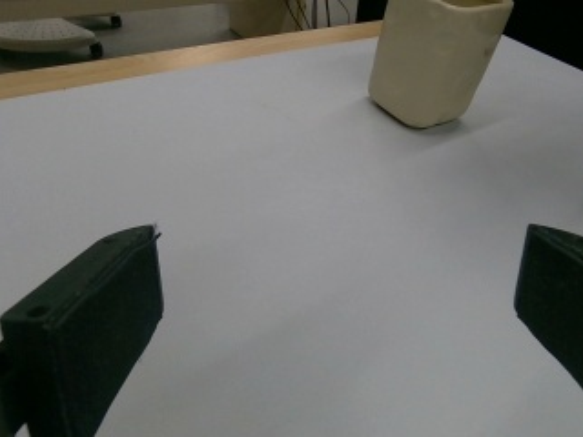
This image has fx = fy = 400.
Q1. Measure the straight-line distance from the spot at pixel (x=549, y=90) to the spot at pixel (x=572, y=188). (Unit: centimeters) Just the number.
A1. 20.9

Q2. Tell me the distance from the viewpoint to the spot at pixel (x=357, y=279). (Unit: centimeters) Just the number.
A2. 23.5

Q3. Can you tell how far the spot at pixel (x=549, y=90) is from the camera, in centimeters? Just the number.
A3. 47.1

Q4. If you measured straight from the spot at pixel (x=357, y=279) to the spot at pixel (x=84, y=390) with a ruler, what would you get, in centimeters? Just the number.
A4. 18.6

Q5. Is the spot at pixel (x=201, y=388) nearer the camera than the spot at pixel (x=62, y=26), or is it the reverse?
A5. spot at pixel (x=201, y=388)

